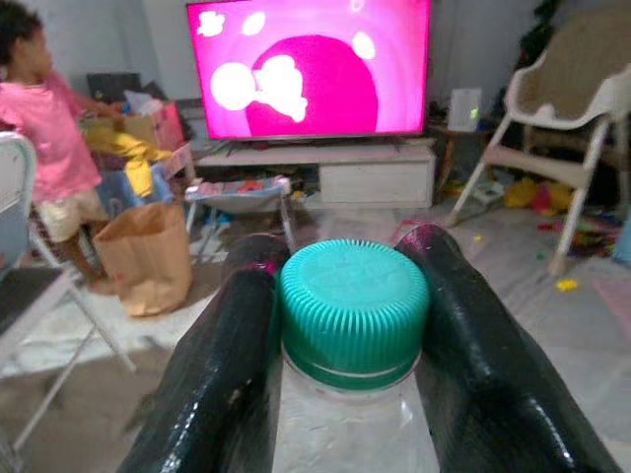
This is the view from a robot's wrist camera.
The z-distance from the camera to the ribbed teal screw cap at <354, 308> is 0.068 m.
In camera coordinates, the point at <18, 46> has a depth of 1.171 m.
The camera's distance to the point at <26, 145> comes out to 0.883 m.
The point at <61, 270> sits 0.989 m from the camera.
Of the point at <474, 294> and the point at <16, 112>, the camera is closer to the point at <474, 294>.
